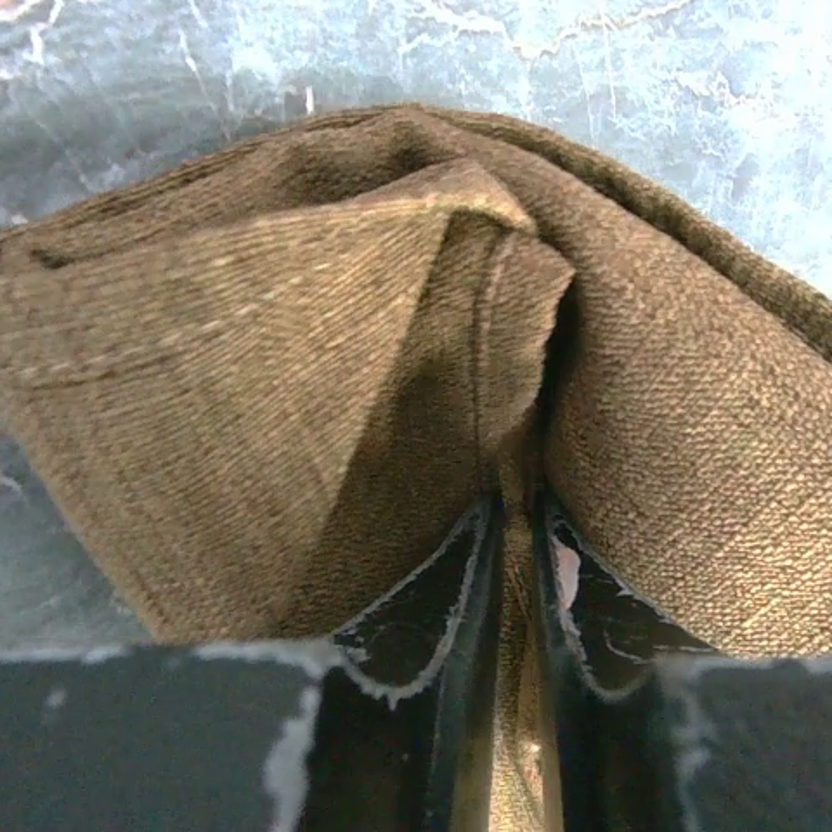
Should you shift left or right to be lined up with the cloth located at x=401, y=312?
Left
